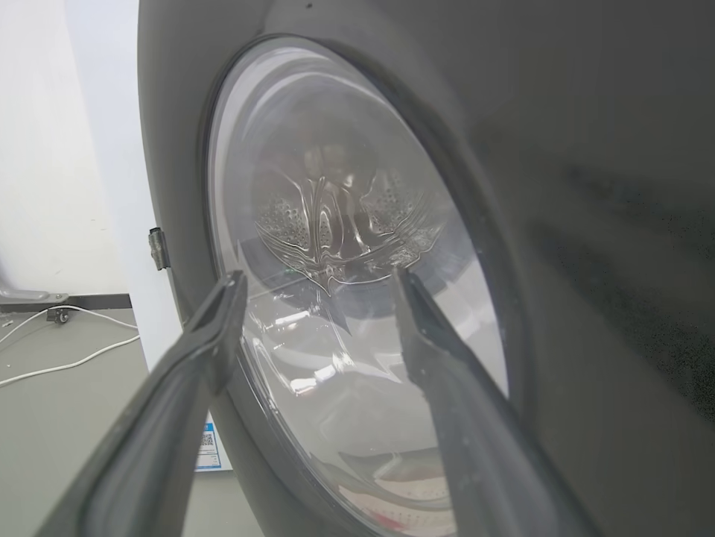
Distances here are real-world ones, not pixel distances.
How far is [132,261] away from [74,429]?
0.540 m

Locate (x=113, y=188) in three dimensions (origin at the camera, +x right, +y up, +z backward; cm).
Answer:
(-27.4, 9.0, -38.5)

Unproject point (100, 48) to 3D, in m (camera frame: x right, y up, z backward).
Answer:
(-0.250, 0.215, -0.324)

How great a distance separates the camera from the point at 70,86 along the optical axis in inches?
31.41

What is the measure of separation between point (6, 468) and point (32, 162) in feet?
2.409

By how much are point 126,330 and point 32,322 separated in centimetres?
32.3

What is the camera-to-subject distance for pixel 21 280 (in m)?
1.010

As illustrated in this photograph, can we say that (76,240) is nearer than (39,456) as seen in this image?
No

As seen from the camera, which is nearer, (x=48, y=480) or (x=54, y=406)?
(x=48, y=480)

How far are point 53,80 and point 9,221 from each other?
16.87 inches

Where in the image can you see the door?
(596,223)

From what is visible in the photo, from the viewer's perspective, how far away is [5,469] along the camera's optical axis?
24.08 inches

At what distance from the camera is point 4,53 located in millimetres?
747

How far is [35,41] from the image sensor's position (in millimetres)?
749

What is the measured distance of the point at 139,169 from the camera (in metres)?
0.378

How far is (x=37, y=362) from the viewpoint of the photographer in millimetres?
869

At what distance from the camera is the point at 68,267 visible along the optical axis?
101.7 centimetres
